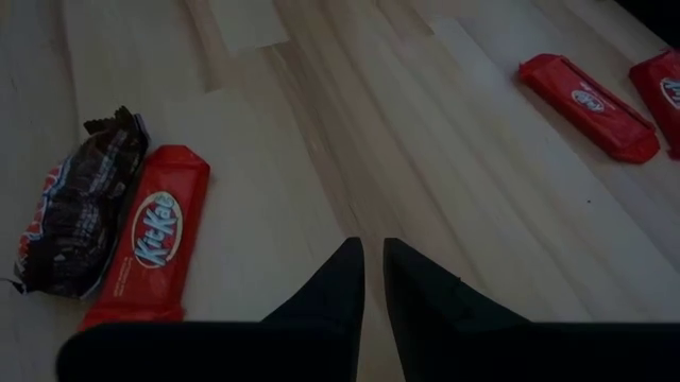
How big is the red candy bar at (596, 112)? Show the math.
Physical span ~ 9.0 cm
Opposite edges: (529, 61), (652, 156)
Apparent span = sqrt((652 - 529)**2 + (156 - 61)**2) = 155 px
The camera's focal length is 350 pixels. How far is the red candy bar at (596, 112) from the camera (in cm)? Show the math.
Distance from the camera = focal length * physical span / apparent span = 350 * 9.0 / 155 = 20.3 cm
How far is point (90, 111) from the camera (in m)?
0.198
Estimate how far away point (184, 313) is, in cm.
15.0
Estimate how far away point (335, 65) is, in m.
0.224
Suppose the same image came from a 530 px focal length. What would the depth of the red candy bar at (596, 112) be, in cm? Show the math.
Distance from the camera = focal length * physical span / apparent span = 530 * 9.0 / 155 = 30.8 cm
